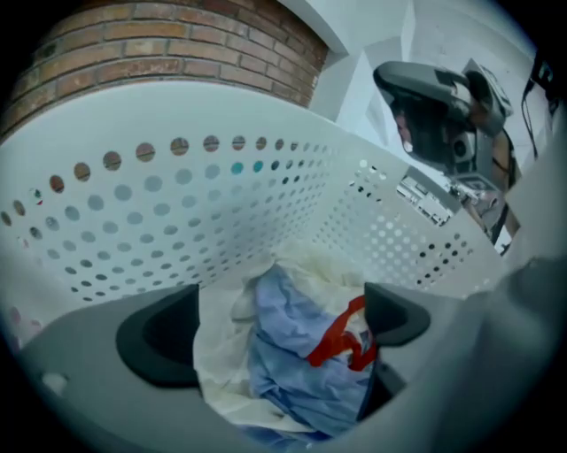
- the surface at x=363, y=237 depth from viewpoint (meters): 0.18
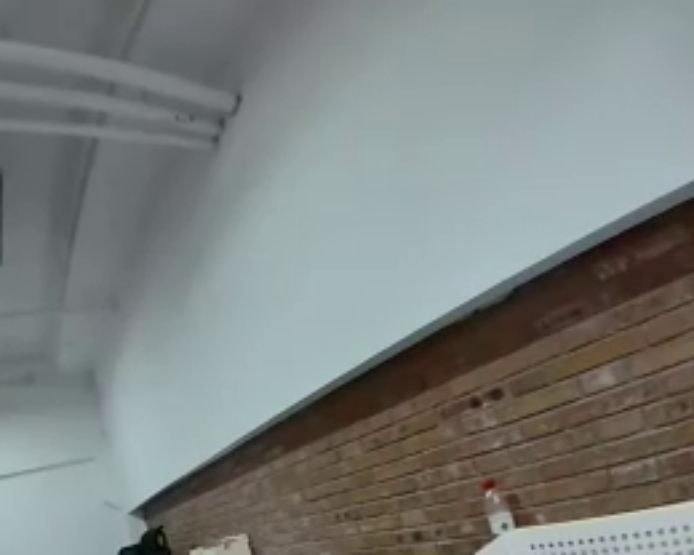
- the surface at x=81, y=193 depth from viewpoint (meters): 2.47
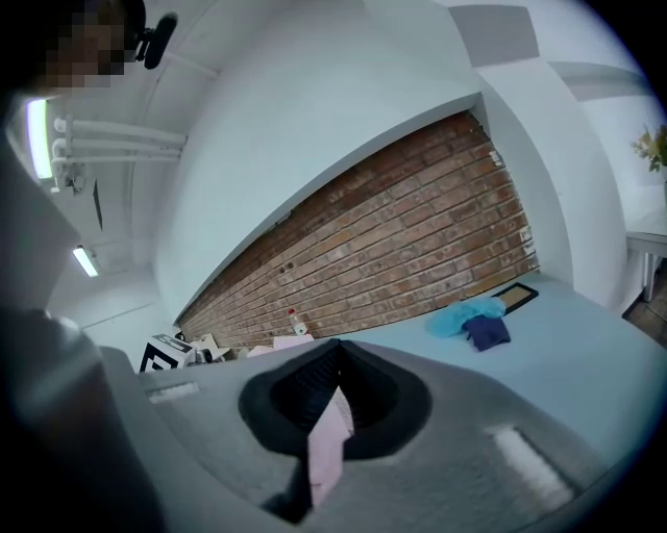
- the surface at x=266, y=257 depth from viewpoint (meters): 0.89
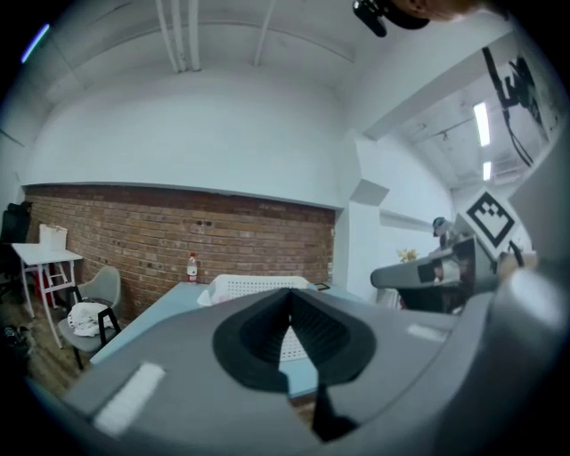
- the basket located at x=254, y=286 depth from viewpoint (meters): 0.52
